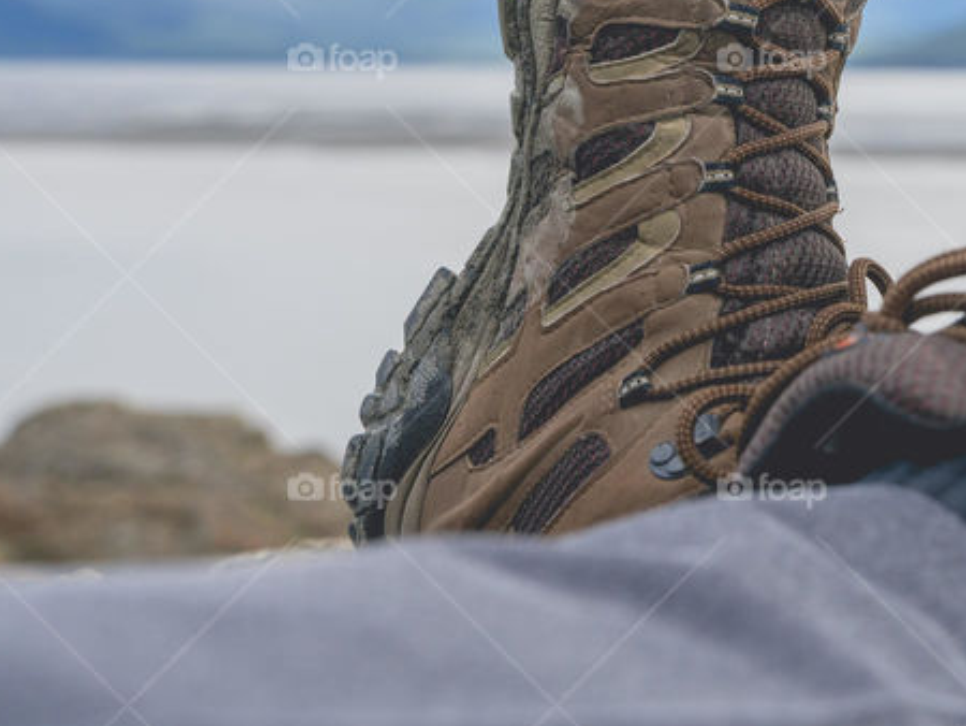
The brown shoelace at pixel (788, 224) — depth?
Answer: I'd say 0.569 metres.
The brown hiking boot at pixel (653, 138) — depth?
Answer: I'd say 0.582 metres.
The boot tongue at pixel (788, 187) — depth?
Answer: I'd say 0.585 metres.
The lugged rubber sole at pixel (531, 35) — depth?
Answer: I'd say 0.605 metres.
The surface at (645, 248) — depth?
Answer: I'd say 0.565 metres.
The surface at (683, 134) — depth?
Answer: I'd say 0.582 metres.
